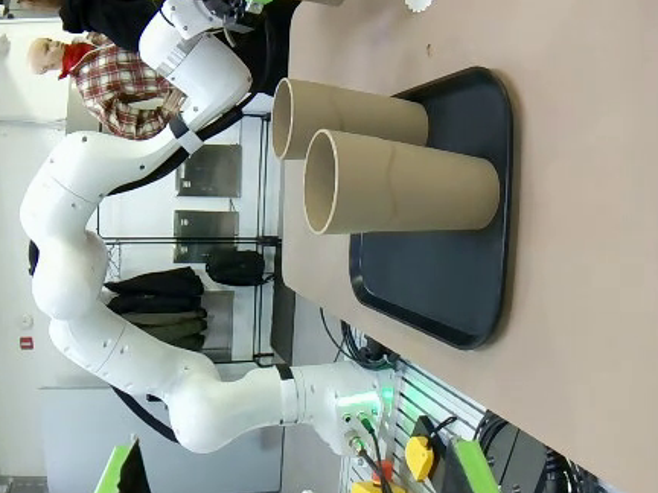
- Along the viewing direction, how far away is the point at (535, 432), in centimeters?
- It's 41.4 centimeters away.
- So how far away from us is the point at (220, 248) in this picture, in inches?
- 161.3 inches, roughly.
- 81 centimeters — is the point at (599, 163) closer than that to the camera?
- Yes
